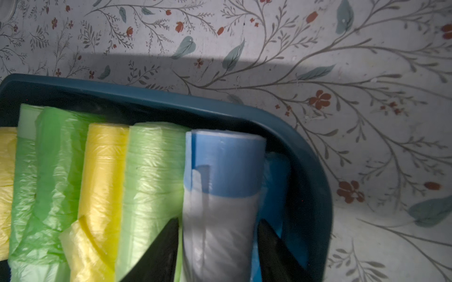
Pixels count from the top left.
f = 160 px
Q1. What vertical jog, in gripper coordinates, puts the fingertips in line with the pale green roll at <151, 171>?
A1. Up by 2.9 cm.

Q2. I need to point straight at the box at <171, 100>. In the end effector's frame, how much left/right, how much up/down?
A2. Left by 3.2 cm / up by 6.3 cm.

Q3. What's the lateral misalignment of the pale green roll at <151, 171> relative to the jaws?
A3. Left by 4.1 cm.

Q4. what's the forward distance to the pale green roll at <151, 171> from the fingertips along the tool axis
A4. 1.3 cm.

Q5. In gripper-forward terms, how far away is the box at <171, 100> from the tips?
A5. 3.9 cm.

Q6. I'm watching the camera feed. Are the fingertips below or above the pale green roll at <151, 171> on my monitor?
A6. Below.

